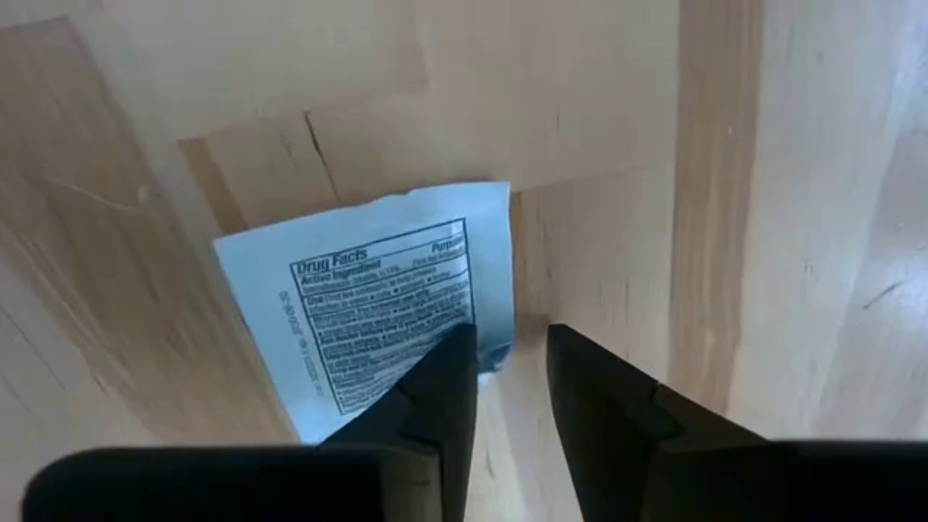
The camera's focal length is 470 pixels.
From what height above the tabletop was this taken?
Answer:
The lens's height over the tabletop is 8.4 cm.
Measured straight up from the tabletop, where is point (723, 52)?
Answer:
Relative to the tabletop, the height of point (723, 52) is 0.0 cm.
